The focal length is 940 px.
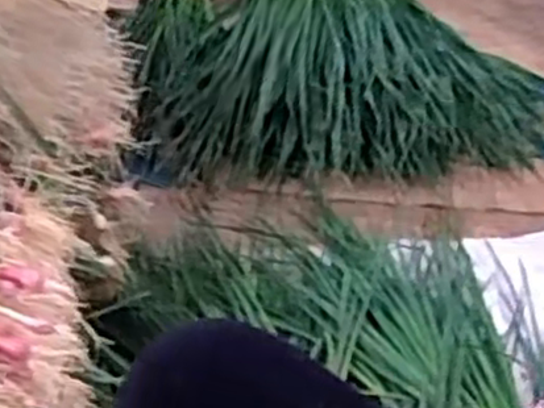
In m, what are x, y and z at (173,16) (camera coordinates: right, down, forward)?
(-0.174, -0.331, 1.643)

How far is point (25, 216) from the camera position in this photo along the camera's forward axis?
736mm

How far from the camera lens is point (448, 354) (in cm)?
103.7

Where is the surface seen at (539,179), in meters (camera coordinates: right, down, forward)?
(0.413, -0.038, 1.458)

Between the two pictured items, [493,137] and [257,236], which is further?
[493,137]

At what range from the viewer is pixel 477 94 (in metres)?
1.465

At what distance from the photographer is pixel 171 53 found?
5.052 feet

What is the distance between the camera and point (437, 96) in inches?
55.40

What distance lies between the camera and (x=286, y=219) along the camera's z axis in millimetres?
1306

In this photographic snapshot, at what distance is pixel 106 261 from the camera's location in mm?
976

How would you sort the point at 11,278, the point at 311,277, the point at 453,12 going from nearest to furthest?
the point at 11,278 → the point at 311,277 → the point at 453,12

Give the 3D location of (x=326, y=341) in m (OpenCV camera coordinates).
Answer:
(0.057, 0.146, 1.007)

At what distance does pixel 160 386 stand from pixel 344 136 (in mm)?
871

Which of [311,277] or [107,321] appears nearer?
[107,321]

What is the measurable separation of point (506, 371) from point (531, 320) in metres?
0.139

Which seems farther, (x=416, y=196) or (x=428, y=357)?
(x=416, y=196)

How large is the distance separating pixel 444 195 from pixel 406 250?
0.643ft

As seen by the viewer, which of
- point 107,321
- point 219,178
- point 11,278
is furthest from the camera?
point 219,178

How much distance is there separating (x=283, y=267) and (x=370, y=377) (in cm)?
21.2

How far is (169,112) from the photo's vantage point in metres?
1.434

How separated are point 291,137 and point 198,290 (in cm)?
39.5

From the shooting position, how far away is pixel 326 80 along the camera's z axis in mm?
1403

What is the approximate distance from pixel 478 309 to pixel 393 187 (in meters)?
0.256
